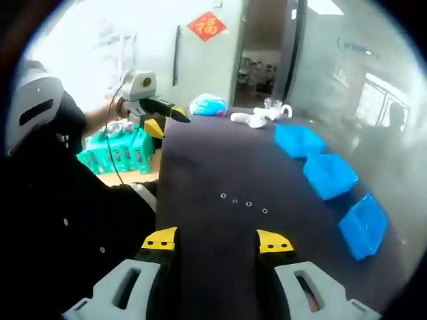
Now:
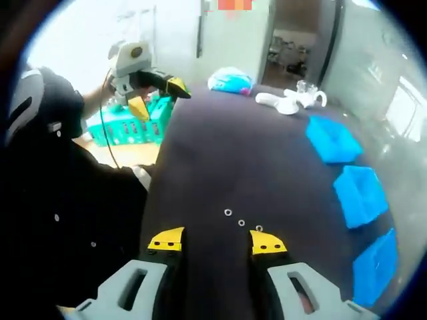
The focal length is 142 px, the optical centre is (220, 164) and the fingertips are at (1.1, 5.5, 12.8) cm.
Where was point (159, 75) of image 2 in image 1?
[164, 103]
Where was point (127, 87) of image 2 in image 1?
[140, 110]
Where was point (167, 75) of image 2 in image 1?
[170, 103]
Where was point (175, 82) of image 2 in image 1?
[178, 109]
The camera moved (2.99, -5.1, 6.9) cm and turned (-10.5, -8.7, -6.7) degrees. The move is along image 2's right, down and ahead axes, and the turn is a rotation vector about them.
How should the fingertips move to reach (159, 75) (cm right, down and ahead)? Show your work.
Match in image 1: (164, 103)
Lens distortion: too large to triangulate
Depth by eye ~ 19.5 cm
Right of the camera ~ -10.7 cm
Down from the camera ~ -15.7 cm
From the fingertips = (right, down, depth) - fingertips = (-10.7, -15.7, 19.5) - (1.1, 5.5, 12.8) = (-11.8, -21.2, 6.7) cm
Is that point where the fingertips would close? no
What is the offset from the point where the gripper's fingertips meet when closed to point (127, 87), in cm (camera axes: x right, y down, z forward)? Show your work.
Match in image 1: (140, 110)
Lens distortion: too large to triangulate
Depth by eye ~ 16.7 cm
Right of the camera ~ -15.1 cm
Down from the camera ~ -12.6 cm
From the fingertips = (right, down, depth) - fingertips = (-15.1, -12.6, 16.7) - (1.1, 5.5, 12.8) = (-16.2, -18.1, 3.9) cm
Is that point where the fingertips would close? no
